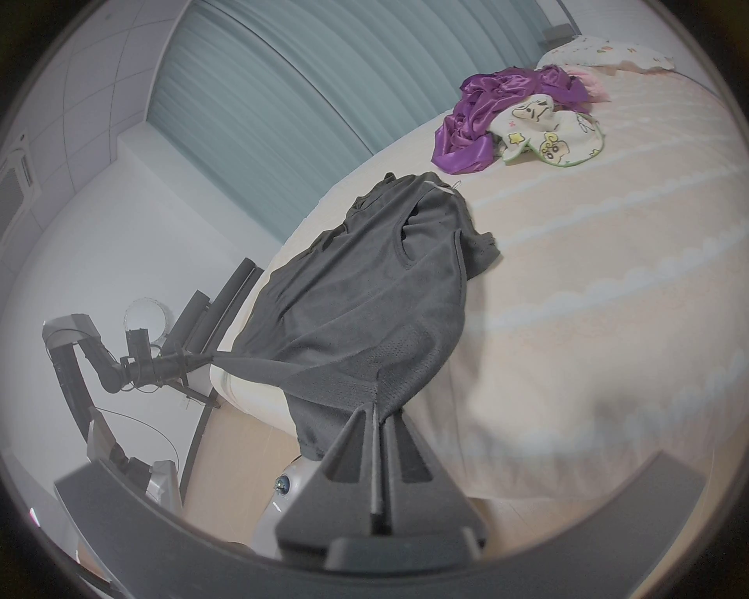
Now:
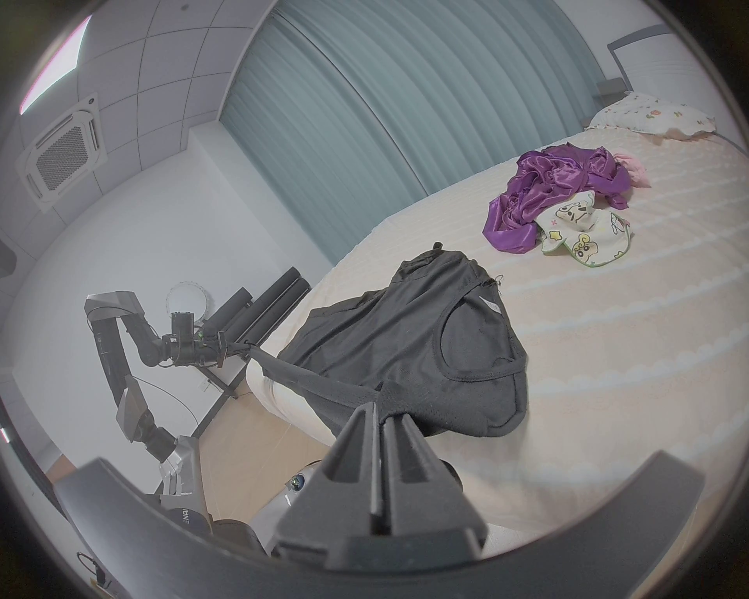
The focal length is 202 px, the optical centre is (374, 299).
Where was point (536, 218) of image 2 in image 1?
[490, 126]
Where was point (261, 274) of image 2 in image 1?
[215, 272]
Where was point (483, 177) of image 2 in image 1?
[428, 125]
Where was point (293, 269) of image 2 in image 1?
[247, 260]
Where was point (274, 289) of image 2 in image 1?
[231, 285]
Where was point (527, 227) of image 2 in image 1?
[481, 140]
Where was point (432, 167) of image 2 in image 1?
[375, 126]
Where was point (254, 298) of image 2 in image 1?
[212, 299]
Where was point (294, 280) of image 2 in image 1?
[250, 272]
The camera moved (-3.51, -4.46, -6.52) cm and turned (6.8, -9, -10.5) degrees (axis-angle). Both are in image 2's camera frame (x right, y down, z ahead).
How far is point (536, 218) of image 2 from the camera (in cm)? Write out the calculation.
In image 1: (490, 126)
Lens distortion: too large to triangulate
Depth by eye ≈ 25.1 cm
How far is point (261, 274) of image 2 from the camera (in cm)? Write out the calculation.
In image 1: (215, 272)
Lens distortion: too large to triangulate
Depth by eye ≈ 223.9 cm
